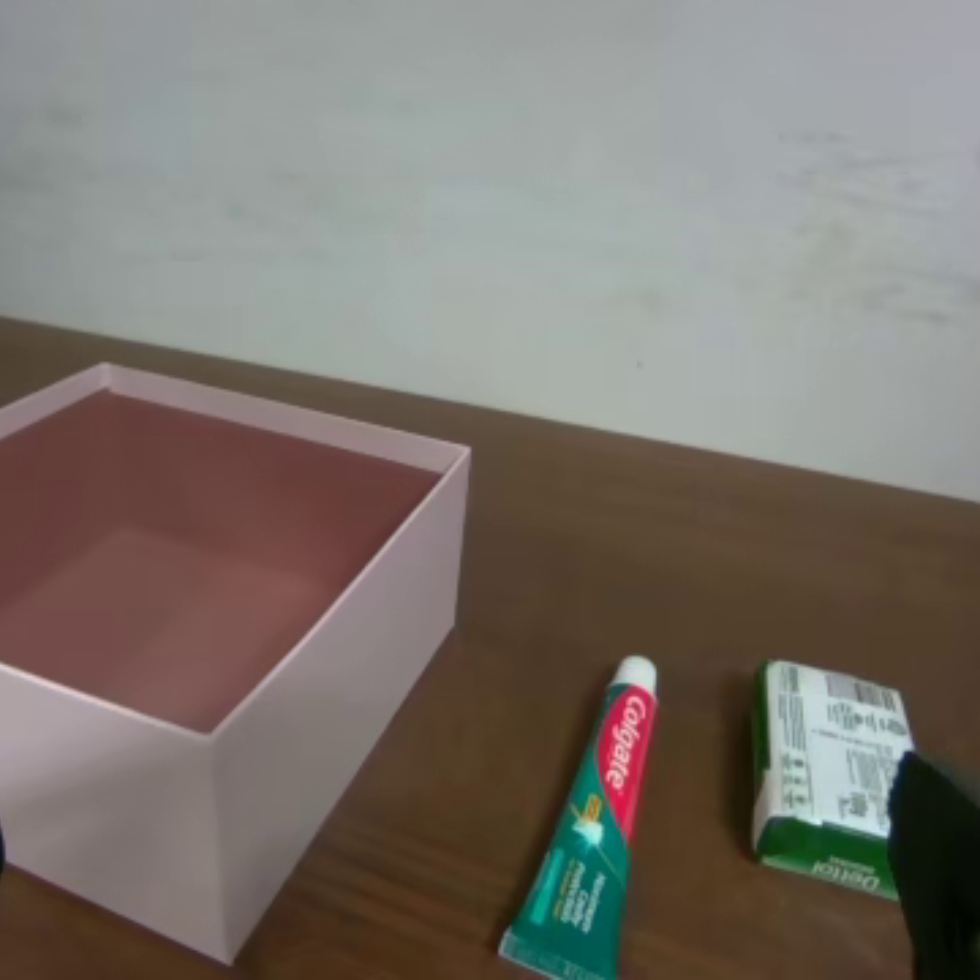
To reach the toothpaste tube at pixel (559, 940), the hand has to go right.
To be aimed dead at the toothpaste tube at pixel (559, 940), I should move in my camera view down.
